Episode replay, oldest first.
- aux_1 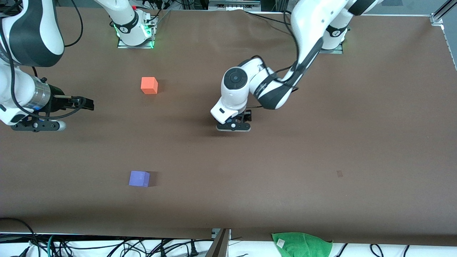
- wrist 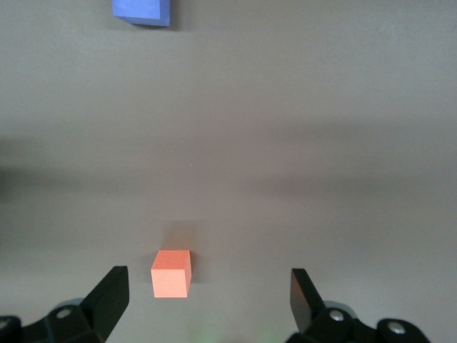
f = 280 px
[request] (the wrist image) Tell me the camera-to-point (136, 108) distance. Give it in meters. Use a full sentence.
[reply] The estimated depth of point (136, 108) from the camera is 0.442 meters.
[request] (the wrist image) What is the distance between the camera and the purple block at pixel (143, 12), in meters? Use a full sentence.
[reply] The purple block at pixel (143, 12) is at a depth of 0.346 meters.
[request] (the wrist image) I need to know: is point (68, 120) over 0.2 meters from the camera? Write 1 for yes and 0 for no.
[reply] 1
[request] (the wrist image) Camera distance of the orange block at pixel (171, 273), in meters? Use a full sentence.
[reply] The distance between the lens and the orange block at pixel (171, 273) is 0.485 meters.
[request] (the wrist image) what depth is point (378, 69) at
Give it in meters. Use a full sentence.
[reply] In camera coordinates, point (378, 69) has a depth of 0.423 meters.
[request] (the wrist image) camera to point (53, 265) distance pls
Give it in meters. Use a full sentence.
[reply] Point (53, 265) has a depth from the camera of 0.544 meters.
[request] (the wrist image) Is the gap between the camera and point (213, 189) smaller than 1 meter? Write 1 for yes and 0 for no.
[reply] 1
